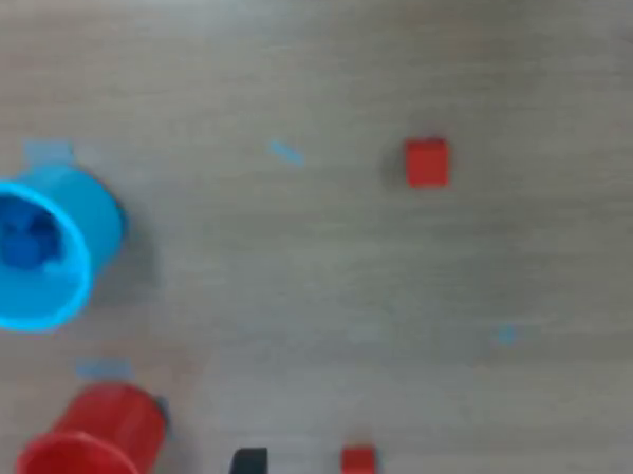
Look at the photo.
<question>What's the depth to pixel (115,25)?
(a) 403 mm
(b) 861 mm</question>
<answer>a</answer>
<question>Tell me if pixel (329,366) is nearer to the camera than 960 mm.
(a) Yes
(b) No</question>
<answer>a</answer>
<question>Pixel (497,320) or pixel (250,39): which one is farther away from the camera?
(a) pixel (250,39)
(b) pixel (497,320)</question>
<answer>b</answer>
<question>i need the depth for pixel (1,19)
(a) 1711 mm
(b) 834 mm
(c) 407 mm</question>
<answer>c</answer>
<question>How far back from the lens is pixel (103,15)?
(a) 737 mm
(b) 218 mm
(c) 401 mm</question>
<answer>c</answer>
